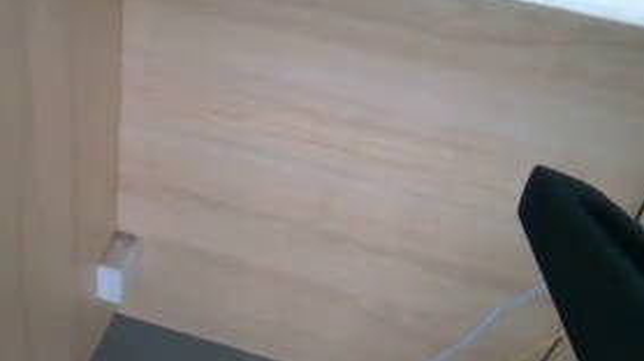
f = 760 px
**Question:** Does the spot at (299, 267) appear deeper in the image than the spot at (63, 290)?
**Answer:** Yep.

**Question:** Tell me the distance between the spot at (140, 306) and the spot at (299, 267). I need it in centimeters. Reply in plain English.
**Answer:** 32 centimetres

**Question:** Is the gap between the camera and the spot at (8, 17) smaller than 30 centimetres?
**Answer:** Nope.

